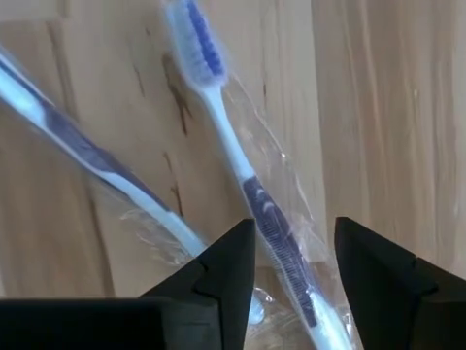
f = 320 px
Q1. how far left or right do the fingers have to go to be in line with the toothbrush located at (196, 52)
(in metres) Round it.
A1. 0.04 to the left

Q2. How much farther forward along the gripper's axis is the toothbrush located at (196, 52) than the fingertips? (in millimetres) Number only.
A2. 25

